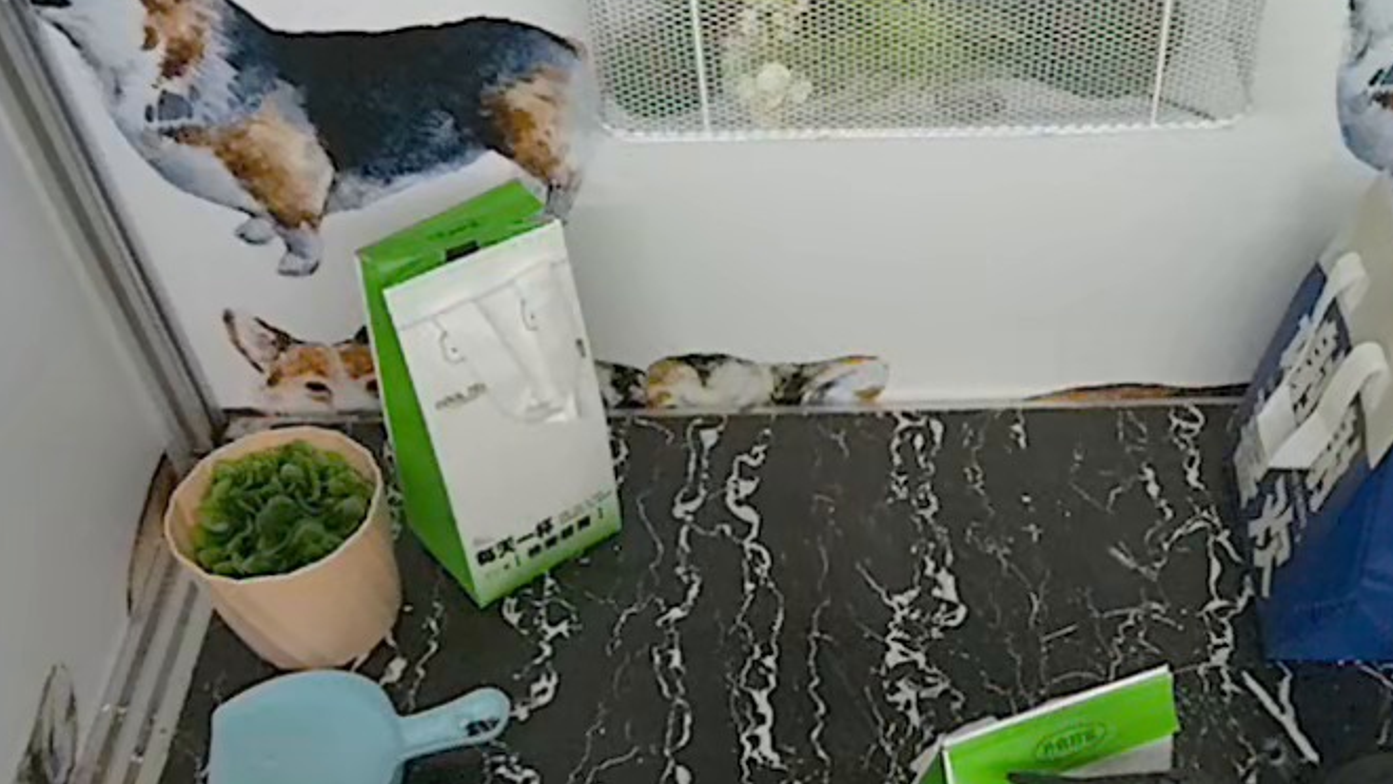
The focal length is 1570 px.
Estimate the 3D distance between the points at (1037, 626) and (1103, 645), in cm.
4.8
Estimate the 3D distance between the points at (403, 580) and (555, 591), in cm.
10.5
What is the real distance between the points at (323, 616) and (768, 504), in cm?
33.2
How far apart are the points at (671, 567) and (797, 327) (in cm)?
22.8
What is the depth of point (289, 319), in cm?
118.5
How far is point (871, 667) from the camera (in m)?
1.081
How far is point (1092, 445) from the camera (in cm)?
123.0
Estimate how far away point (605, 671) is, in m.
1.089
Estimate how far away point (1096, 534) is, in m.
1.173
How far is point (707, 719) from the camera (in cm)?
106.1
